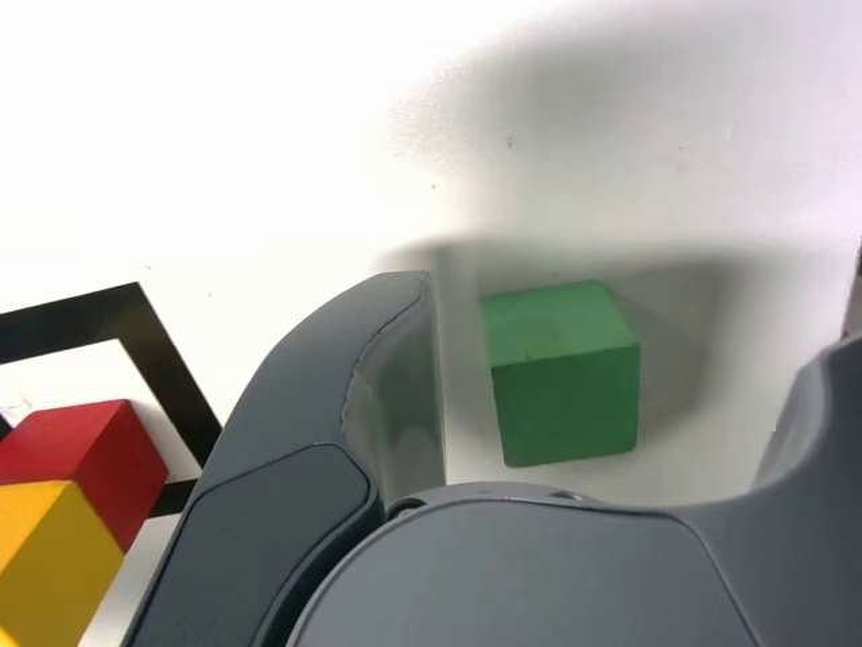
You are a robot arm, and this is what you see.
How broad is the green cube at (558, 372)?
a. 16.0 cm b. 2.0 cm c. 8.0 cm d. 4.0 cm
d.
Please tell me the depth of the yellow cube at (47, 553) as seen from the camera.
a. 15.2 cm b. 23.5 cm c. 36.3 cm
a.
